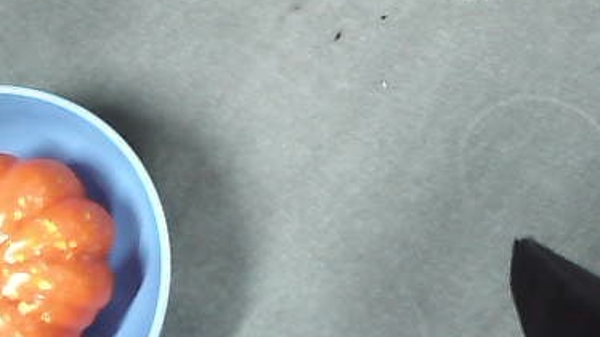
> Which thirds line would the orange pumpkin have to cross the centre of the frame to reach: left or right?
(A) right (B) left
A
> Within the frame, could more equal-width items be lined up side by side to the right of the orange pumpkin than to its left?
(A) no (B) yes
B
